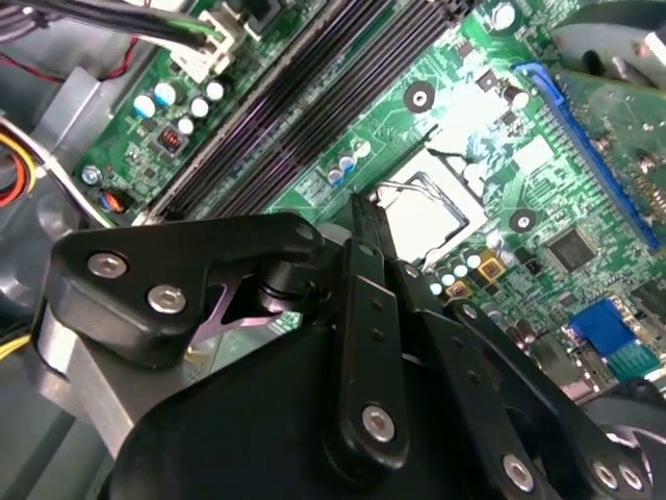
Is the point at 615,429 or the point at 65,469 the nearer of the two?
the point at 615,429

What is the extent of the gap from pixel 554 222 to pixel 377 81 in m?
0.10

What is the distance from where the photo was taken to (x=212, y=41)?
0.13m

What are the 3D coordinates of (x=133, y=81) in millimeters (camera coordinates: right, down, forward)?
(-80, -66, 164)

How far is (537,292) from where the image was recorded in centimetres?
20.7

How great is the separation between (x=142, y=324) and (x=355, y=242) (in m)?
0.07

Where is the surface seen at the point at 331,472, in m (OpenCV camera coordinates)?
(0.000, 0.033, 0.060)

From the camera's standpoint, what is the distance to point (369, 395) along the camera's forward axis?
6.8 cm

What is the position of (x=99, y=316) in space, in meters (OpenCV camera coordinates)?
(-0.039, 0.011, 0.068)

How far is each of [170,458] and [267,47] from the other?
0.14 metres

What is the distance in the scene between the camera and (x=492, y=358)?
0.11 meters

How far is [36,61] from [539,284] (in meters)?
0.24

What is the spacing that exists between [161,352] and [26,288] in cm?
19.9

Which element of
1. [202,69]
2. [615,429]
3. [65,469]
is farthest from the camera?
[65,469]

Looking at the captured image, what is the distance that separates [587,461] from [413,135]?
0.409 feet

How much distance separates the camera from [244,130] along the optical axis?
0.521 feet

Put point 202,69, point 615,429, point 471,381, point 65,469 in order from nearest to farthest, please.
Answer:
point 471,381
point 202,69
point 615,429
point 65,469

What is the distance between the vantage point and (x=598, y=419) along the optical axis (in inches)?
6.65

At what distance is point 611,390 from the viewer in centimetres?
16.7

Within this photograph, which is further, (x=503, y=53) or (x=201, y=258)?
(x=503, y=53)

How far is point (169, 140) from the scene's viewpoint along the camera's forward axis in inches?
6.32

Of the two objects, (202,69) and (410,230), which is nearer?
(202,69)

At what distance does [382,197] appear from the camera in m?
0.18
